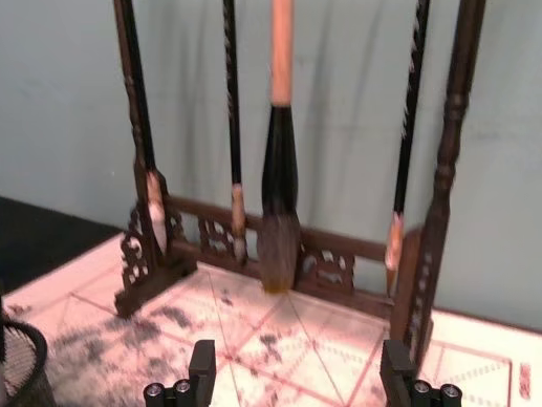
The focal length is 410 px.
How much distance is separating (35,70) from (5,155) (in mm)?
171

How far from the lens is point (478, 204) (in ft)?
1.107

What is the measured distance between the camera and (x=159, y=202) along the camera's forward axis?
349mm

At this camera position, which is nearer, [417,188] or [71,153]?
[417,188]

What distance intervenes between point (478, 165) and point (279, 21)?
199 mm

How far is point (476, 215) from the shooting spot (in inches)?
13.43

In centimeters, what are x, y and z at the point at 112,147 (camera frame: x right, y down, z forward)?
(-19.7, -6.9, 52.0)

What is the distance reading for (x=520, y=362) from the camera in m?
0.304

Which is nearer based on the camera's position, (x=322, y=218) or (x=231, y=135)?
(x=231, y=135)

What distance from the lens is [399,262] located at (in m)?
0.263

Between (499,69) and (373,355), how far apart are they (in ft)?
0.773

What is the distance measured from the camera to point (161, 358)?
0.325 meters

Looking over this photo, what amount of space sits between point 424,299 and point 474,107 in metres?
0.160

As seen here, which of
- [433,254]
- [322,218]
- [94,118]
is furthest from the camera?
[94,118]

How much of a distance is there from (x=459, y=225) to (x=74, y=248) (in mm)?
429

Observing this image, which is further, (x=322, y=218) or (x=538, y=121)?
(x=322, y=218)

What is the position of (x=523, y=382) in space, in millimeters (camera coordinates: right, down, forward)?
(183, 129, 287)

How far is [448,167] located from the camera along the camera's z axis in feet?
0.764

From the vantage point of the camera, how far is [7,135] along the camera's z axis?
0.614 m

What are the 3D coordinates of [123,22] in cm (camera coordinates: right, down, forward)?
(-10.3, -12.6, 29.5)

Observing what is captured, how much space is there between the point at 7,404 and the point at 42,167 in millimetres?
500

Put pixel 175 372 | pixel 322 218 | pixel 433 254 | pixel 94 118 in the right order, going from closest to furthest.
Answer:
pixel 433 254
pixel 175 372
pixel 322 218
pixel 94 118

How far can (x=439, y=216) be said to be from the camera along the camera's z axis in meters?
0.243
